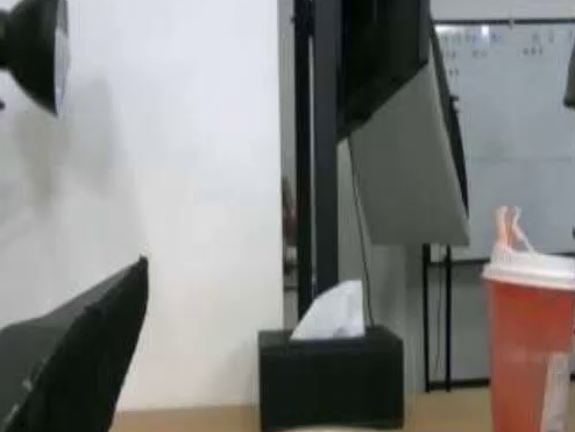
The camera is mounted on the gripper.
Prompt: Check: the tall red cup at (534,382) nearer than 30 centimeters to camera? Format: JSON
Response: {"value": false}

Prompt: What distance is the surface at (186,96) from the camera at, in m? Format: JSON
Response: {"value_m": 0.910}

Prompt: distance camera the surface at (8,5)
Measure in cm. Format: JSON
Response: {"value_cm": 89.9}

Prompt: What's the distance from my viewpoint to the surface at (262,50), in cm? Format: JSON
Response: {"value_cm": 91.6}

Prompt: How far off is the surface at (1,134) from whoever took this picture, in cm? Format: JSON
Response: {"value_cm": 89.9}

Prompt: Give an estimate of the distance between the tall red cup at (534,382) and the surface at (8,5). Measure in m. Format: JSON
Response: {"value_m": 0.834}

